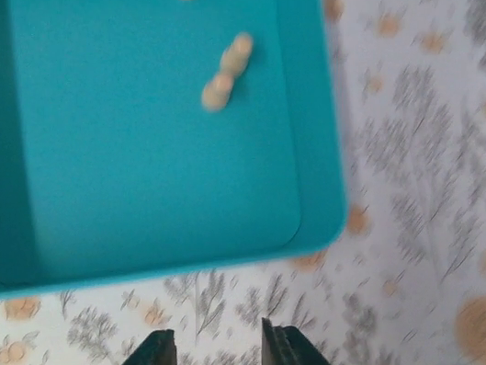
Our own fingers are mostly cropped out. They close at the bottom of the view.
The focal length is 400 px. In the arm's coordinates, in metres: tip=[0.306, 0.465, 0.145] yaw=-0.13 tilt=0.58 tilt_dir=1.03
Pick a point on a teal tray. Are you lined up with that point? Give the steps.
Teal tray: at (82, 184)
Spot straight below the gripper: (173, 290)
Offset right in the picture: about -0.050 m
Offset up in the picture: about 0.059 m
Picture right, in the arm's axes = (cos(yaw), sin(yaw)) = (cos(-0.13), sin(-0.13)) = (0.992, -0.130)
Picture up, in the arm's axes = (-sin(yaw), cos(yaw)) = (0.130, 0.992)
Move = offset right * picture right + offset up * picture up = -0.050 * (0.992, -0.130) + 0.059 * (0.130, 0.992) = (-0.042, 0.065) m
New position = tip + move = (0.306, 0.465) + (-0.042, 0.065) = (0.264, 0.530) m
Length of the move = sqrt((-0.042)^2 + 0.065^2) = 0.077 m
Lined up (within 0.02 m)? 0.077 >= 0.02, so no
